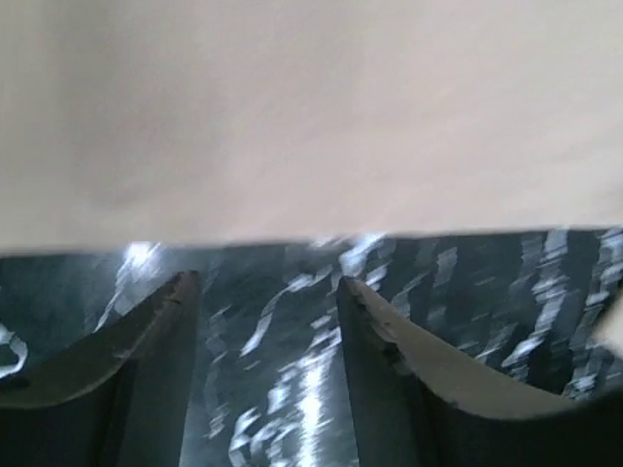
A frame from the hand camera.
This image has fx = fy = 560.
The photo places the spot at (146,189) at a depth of 19.4 centimetres.
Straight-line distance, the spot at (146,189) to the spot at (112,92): 3.6 centimetres.
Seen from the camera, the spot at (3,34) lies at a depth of 15.6 centimetres.
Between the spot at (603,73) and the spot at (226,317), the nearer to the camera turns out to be the spot at (226,317).
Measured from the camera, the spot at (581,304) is 34.5 centimetres away.
